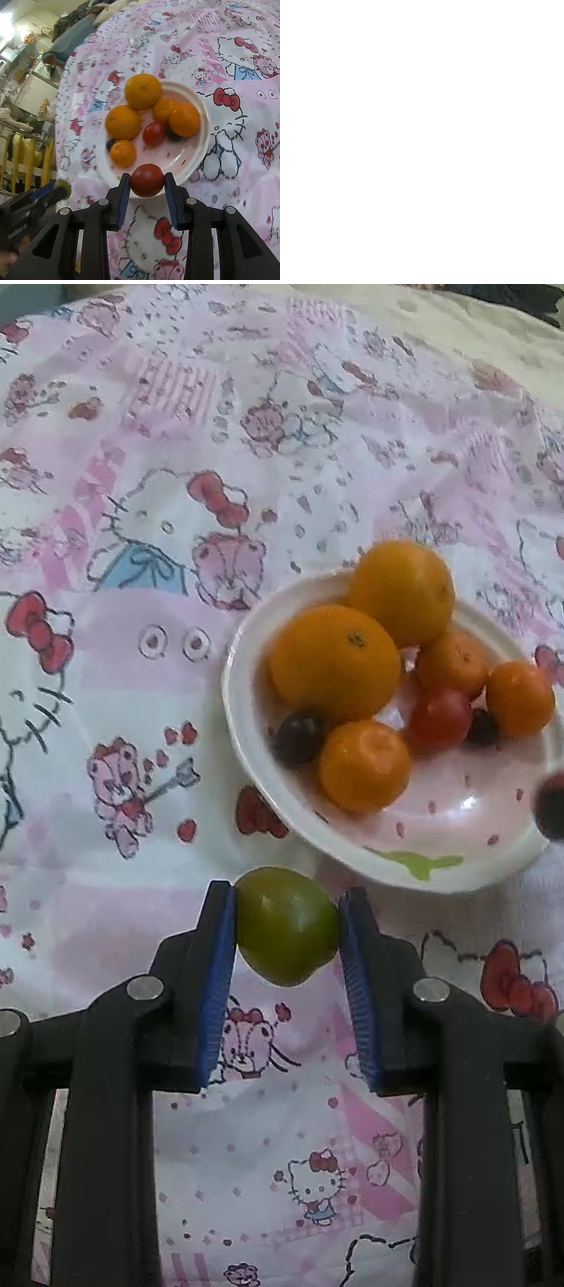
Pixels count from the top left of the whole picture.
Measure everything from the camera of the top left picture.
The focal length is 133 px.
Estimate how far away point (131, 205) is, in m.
0.19
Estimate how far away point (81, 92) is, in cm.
34.6
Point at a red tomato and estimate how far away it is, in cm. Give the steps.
Pixel: (147, 180)
Edges: (147, 163), (147, 197)
Span in the image = 197 − 163 = 34 px
True span ≈ 3.1 cm
Depth = focal length × true span ÷ span in the image = 133 × 3.1 ÷ 34 = 12.1 cm
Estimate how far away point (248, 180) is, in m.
0.12
